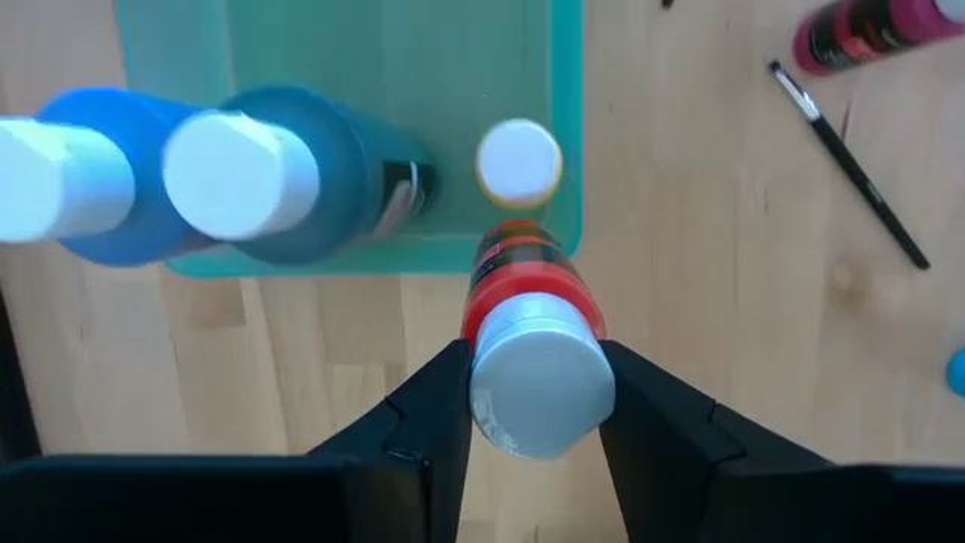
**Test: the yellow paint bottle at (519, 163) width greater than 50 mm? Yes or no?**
no

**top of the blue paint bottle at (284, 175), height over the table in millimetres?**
163

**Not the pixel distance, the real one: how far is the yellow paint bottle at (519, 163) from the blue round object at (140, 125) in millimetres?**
109

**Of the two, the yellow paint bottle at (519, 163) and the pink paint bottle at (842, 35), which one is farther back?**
pink paint bottle

